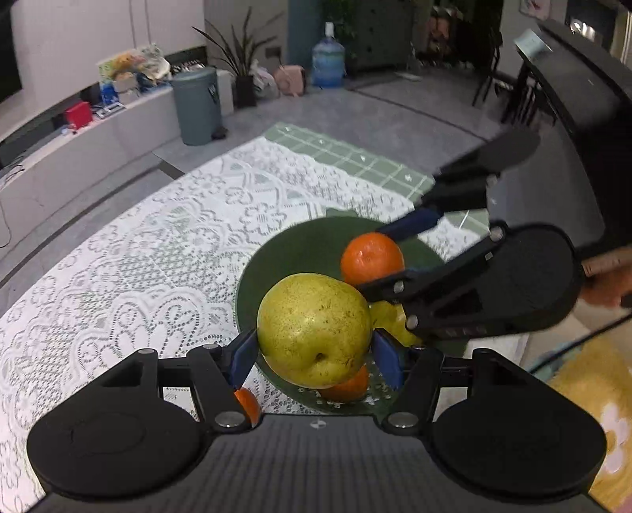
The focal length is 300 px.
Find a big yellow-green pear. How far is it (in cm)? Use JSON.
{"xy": [312, 319], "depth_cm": 12.3}
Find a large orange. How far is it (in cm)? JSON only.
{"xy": [371, 257], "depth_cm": 19.4}
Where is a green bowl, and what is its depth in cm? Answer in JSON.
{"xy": [312, 246], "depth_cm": 30.3}
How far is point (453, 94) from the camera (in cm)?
242.9
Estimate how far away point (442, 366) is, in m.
0.089
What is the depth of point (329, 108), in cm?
179.2
